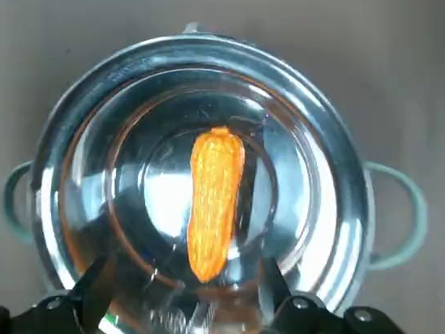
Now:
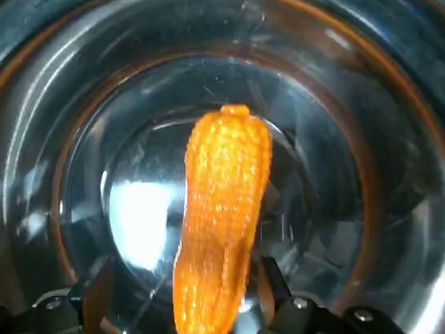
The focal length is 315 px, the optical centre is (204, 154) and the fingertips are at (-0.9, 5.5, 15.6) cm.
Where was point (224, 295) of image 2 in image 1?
[217, 243]
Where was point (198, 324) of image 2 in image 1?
[203, 261]
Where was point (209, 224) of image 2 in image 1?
[206, 202]
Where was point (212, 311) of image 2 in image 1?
[211, 253]
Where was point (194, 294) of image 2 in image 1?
[199, 244]
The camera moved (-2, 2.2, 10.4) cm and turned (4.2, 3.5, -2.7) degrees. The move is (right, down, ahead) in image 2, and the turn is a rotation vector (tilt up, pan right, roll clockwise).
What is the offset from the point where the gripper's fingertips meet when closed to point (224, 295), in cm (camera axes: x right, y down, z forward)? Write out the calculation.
Match in image 1: (217, 243)
Lens distortion: small
Without the rotation = (217, 243) rotated by (-4.2, -3.5, 2.7) degrees = (193, 269)
Parallax in x = 193 - 224 = -31 px
Pixels from centre = 193 - 204 = -11 px
Depth = (focal length * move right - pixels from centre * move ahead) / parallax = (315 * (-2) - (-11) * 10.4) / (-31) = (-630 - (-114.4)) / (-31) = -515.6 / (-31) = 16.6 cm
Right of the camera = (x - centre x) * depth / focal length = (224 - 204) * 16.6 / 315 = 1.1 cm
Down from the camera = (y - centre y) * depth / focal length = (295 - 154) * 16.6 / 315 = 7.4 cm
Offset = (right, down, depth) - fingertips = (1.1, 7.4, 16.6) - (-0.9, 5.5, 15.6) = (2.0, 1.9, 1.0) cm
If I closed now, would that point be between the fingertips? no
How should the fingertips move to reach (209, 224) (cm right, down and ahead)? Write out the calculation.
Match in image 1: (206, 202)
Lens distortion: small
Without the rotation = (206, 202) rotated by (-4.2, -3.5, 2.7) degrees = (184, 226)
Parallax in x = 184 - 209 = -25 px
Pixels from centre = 184 - 204 = -20 px
Depth = (focal length * move right - pixels from centre * move ahead) / parallax = (315 * (-2) - (-20) * 10.4) / (-25) = (-630 - (-208)) / (-25) = -422 / (-25) = 16.9 cm
Right of the camera = (x - centre x) * depth / focal length = (209 - 204) * 16.9 / 315 = 0.3 cm
Down from the camera = (y - centre y) * depth / focal length = (224 - 154) * 16.9 / 315 = 3.8 cm
Offset = (right, down, depth) - fingertips = (0.3, 3.8, 16.9) - (-0.9, 5.5, 15.6) = (1.2, -1.7, 1.3) cm
If I closed now, would that point be between the fingertips? no
